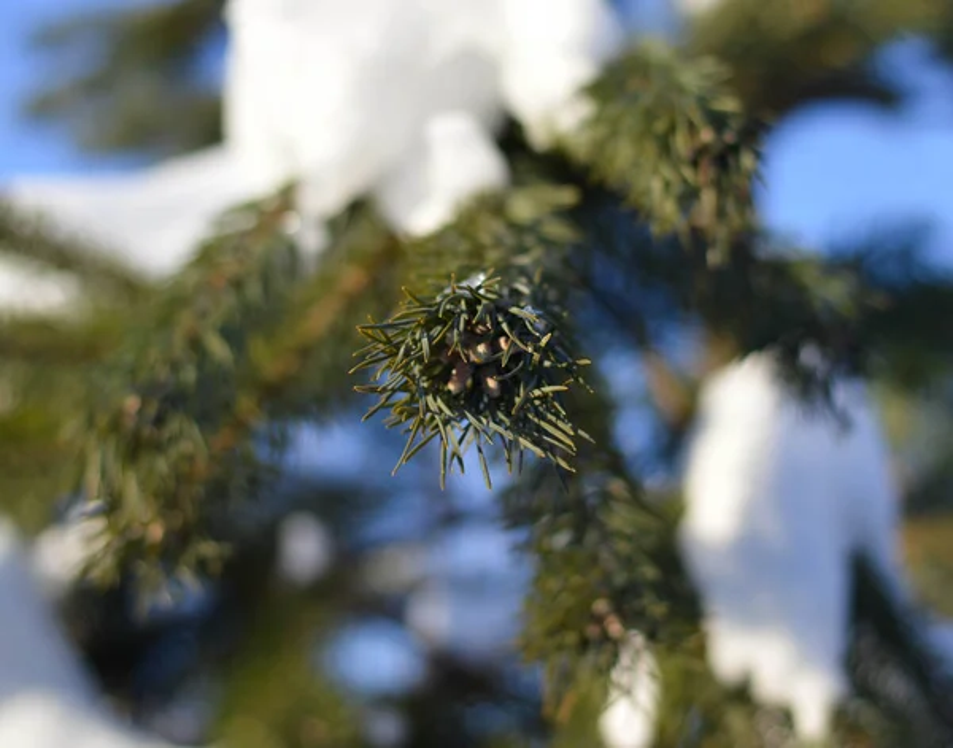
what depth is the evergreen branch at (207, 394) at
Tell me briefly.
Close to 11.7 in.
